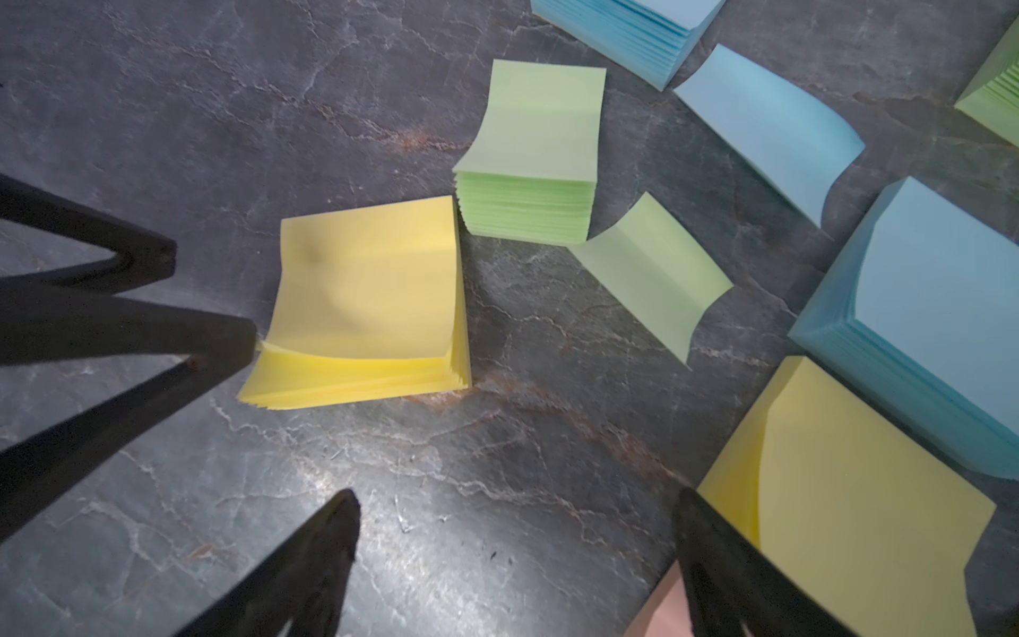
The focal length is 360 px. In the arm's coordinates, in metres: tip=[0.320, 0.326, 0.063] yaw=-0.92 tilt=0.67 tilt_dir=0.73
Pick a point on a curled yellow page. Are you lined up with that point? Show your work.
Curled yellow page: at (366, 337)
Spot straight below the gripper: (521, 471)
Gap right in the image ≈ -0.059 m
Gap up in the image ≈ 0.049 m
Image right, in the arm's axes = (cos(yaw), sin(yaw)) = (cos(-0.92), sin(-0.92)) = (0.606, -0.796)
Image up, in the arm's axes = (-sin(yaw), cos(yaw)) = (0.796, 0.606)
Move = gap right · image right + gap up · image up = -0.059 · (0.606, -0.796) + 0.049 · (0.796, 0.606) = (0.003, 0.077) m
Goal = tip + move = (0.320, 0.326) + (0.003, 0.077) = (0.323, 0.403) m
Length of the move = √(0.003² + 0.077²) = 0.077 m
Lined up (within 0.02 m)? 0.077 ≥ 0.02, so no
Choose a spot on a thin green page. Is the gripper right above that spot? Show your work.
Thin green page: at (645, 257)
Spot straight below the gripper: (521, 471)
Gap right in the image ≈ 0.053 m
Gap up in the image ≈ 0.083 m
Image right, in the arm's axes = (cos(yaw), sin(yaw)) = (cos(-0.92), sin(-0.92)) = (0.606, -0.796)
Image up, in the arm's axes = (-sin(yaw), cos(yaw)) = (0.796, 0.606)
Move = gap right · image right + gap up · image up = 0.053 · (0.606, -0.796) + 0.083 · (0.796, 0.606) = (0.098, 0.008) m
Goal = tip + move = (0.320, 0.326) + (0.098, 0.008) = (0.418, 0.334) m
Length of the move = √(0.098² + 0.008²) = 0.098 m
Lined up (within 0.02 m)? 0.098 ≥ 0.02, so no
